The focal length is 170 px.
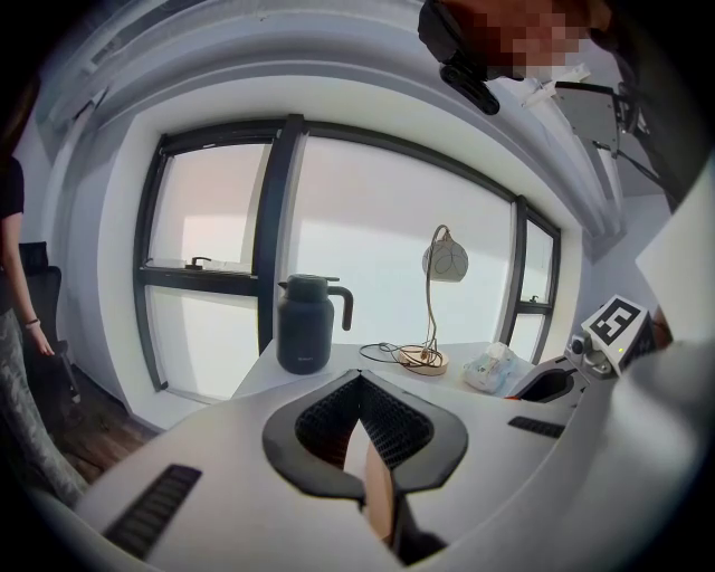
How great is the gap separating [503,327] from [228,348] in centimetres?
196.4

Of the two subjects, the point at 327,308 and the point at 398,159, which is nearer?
the point at 327,308

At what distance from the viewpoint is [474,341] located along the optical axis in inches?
44.15

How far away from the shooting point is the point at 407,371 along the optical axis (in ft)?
1.364

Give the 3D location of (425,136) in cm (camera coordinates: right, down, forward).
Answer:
(36.8, -82.5, 70.3)

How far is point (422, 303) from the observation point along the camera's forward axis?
974 millimetres

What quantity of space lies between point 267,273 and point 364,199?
60.4 centimetres

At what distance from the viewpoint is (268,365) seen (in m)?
0.355

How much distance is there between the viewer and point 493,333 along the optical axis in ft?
3.817

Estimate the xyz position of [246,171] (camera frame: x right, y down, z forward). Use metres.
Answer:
(-0.555, -0.583, 0.656)

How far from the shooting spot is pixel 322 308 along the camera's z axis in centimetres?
35.3

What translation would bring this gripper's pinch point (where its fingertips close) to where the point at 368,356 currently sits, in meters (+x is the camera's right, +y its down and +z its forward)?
(0.023, 0.148, 0.361)

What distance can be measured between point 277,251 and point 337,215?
0.349 m

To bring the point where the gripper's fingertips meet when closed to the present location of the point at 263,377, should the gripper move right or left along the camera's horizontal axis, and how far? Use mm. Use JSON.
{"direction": "left", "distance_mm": 211}

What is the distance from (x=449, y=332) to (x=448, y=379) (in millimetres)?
783

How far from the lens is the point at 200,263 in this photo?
2.250ft

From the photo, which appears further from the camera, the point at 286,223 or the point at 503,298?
the point at 503,298

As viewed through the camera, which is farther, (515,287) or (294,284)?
(515,287)

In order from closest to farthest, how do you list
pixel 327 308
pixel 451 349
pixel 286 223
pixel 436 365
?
pixel 327 308
pixel 436 365
pixel 451 349
pixel 286 223

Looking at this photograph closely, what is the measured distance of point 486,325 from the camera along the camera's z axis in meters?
1.128

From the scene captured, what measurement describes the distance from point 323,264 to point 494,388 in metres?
0.807

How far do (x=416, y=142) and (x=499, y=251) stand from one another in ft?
3.243

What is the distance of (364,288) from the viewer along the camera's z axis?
0.892 meters

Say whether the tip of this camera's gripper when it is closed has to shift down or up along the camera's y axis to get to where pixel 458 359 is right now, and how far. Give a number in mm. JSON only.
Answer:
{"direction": "down", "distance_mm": 183}

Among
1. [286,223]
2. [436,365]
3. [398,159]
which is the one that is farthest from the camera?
[398,159]

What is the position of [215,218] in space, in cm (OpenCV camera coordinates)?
(-71.8, -35.1, 66.9)

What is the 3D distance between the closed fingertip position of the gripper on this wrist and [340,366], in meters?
0.335
